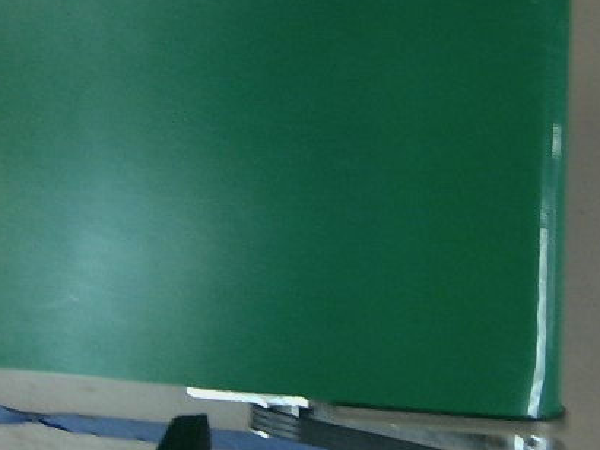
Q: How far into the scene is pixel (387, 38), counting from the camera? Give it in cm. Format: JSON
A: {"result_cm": 22.8}
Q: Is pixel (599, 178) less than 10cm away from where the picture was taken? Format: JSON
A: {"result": false}
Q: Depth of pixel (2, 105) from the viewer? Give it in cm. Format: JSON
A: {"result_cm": 26.8}
